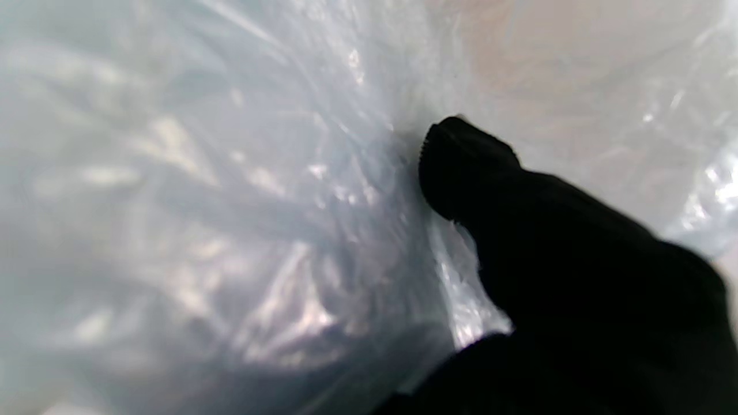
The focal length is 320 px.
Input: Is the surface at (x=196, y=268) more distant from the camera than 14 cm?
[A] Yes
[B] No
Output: [B] No
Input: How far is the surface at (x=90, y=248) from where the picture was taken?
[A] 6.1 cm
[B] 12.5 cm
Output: [A] 6.1 cm
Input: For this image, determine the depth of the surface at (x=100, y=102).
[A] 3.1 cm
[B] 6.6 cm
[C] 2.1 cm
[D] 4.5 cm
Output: [B] 6.6 cm
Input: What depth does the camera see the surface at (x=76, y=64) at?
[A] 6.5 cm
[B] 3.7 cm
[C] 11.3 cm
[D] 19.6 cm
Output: [A] 6.5 cm
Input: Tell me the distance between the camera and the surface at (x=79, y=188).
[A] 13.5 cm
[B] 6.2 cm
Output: [B] 6.2 cm
